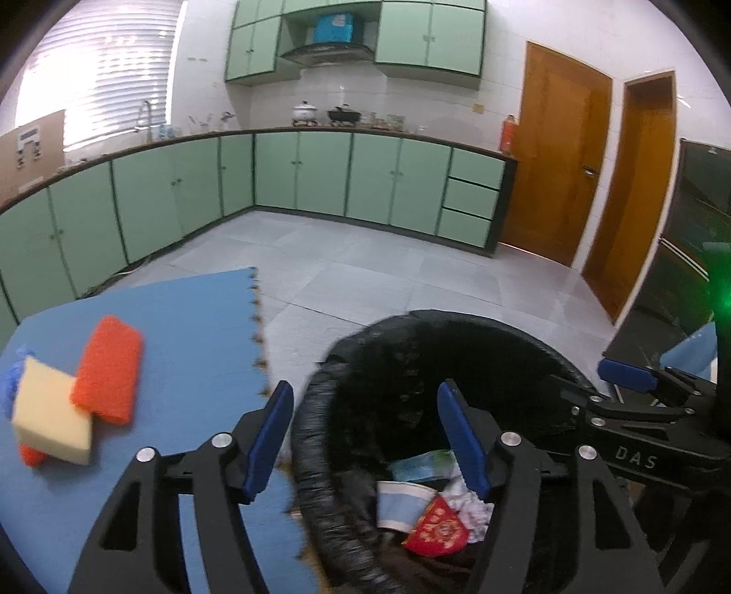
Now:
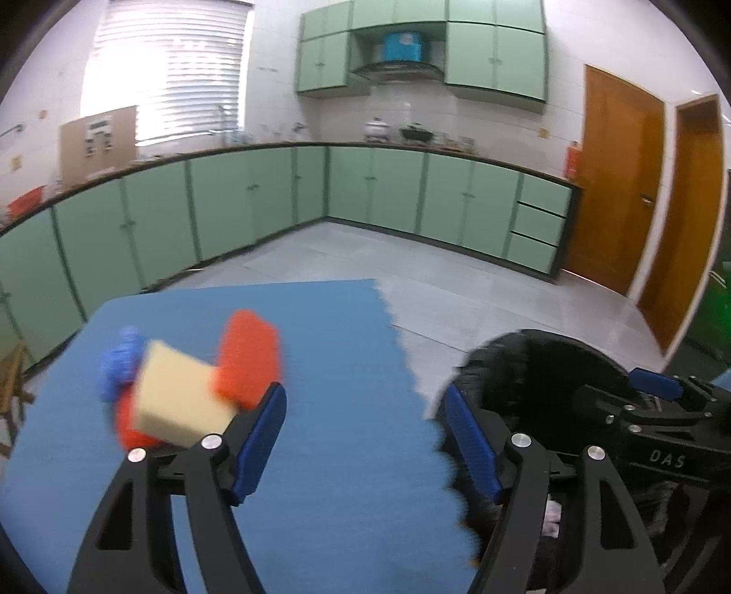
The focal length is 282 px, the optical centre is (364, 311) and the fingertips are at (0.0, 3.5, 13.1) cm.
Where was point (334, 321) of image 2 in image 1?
[199, 317]
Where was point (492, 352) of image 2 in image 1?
[360, 344]
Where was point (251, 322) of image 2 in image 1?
[114, 329]
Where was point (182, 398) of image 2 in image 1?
[47, 411]
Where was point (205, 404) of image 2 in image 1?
[70, 416]
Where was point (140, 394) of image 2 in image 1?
[16, 411]
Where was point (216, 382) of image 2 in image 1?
[74, 394]
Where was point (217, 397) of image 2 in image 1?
[77, 408]
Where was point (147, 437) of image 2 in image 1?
[36, 452]
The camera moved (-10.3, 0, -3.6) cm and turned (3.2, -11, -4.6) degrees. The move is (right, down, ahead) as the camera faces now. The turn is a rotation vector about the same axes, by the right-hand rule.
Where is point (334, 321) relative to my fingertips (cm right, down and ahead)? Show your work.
Match in image 1: (199, 317)
Lens distortion: too large to triangulate
Estimated depth ≈ 37.7 cm
Right of the camera = (x - centre x) × depth / focal length = (334 - 364) × 37.7 / 282 = -4.0 cm
Down from the camera = (y - centre y) × depth / focal length = (321 - 311) × 37.7 / 282 = 1.3 cm
From the fingertips = (right, down, depth) - fingertips = (-4.0, 1.3, 37.7) - (0.0, 3.5, 13.1) = (-4.0, -2.2, 24.6) cm
Between the fingers? no
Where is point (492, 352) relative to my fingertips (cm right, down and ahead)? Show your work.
Match in image 1: (360, 344)
Lens distortion: too large to triangulate
Estimated depth ≈ 29.7 cm
Right of the camera ≈ 14.7 cm
Down from the camera ≈ 4.8 cm
From the fingertips = (right, down, depth) - fingertips = (14.7, 4.8, 29.7) - (0.0, 3.5, 13.1) = (14.7, 1.3, 16.6) cm
Between the fingers? no
